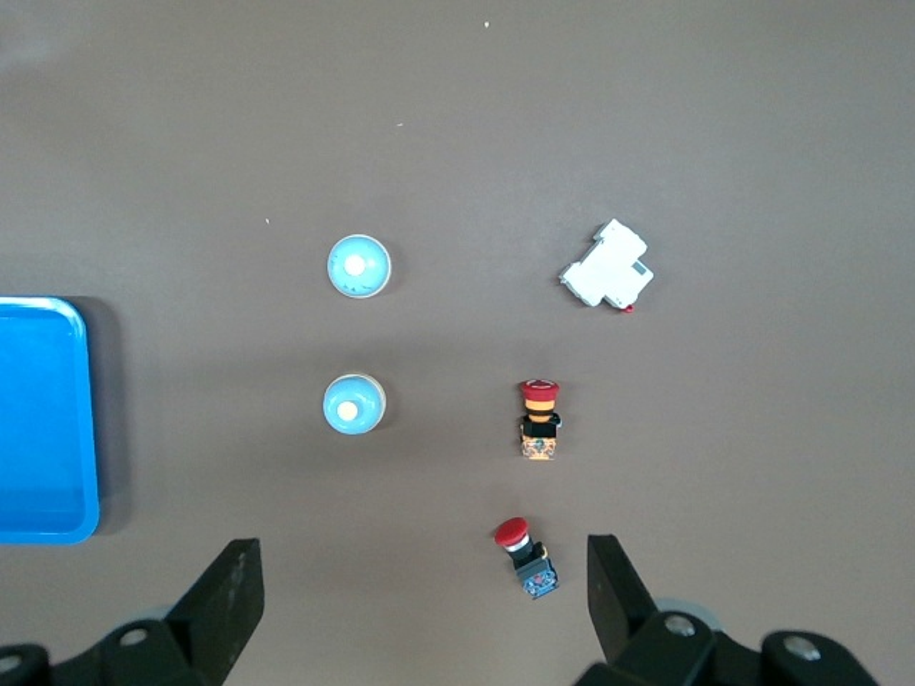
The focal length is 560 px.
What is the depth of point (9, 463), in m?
0.60
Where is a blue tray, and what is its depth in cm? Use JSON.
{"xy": [49, 482], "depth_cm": 60.5}
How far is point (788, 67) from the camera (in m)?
0.53
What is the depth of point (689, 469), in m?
0.58
